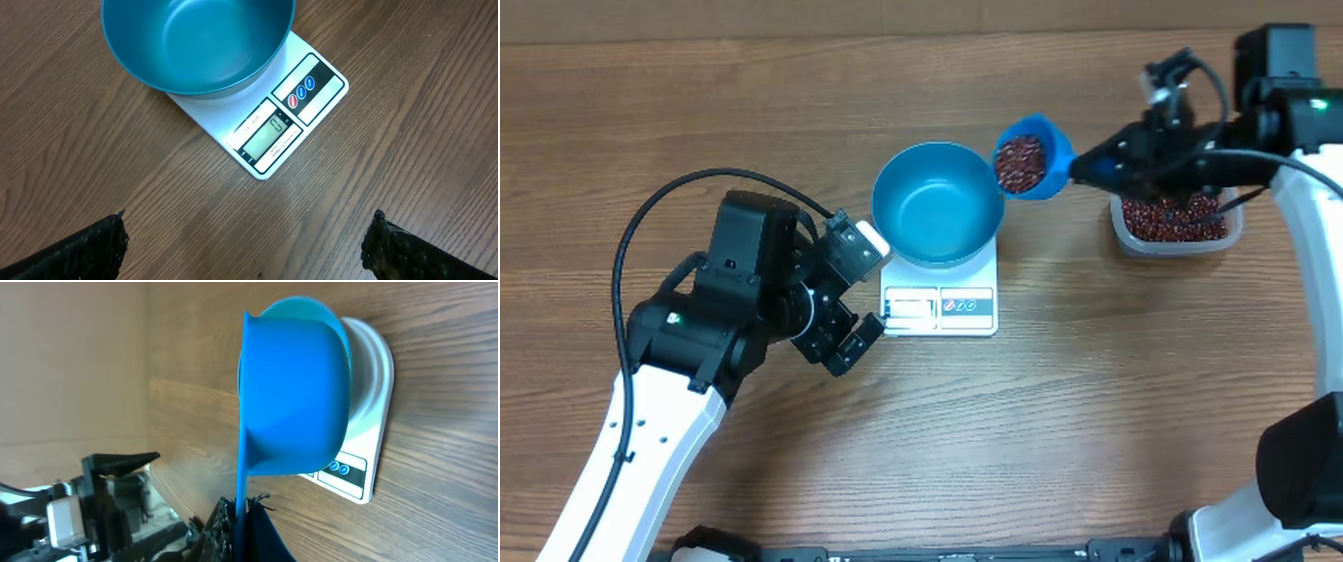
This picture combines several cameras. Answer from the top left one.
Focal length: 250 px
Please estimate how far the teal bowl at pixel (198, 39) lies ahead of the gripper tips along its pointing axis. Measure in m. 0.233 metres
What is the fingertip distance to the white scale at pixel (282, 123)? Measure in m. 0.195 metres
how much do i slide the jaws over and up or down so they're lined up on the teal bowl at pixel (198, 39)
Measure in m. 0.058 metres left, 0.050 metres up
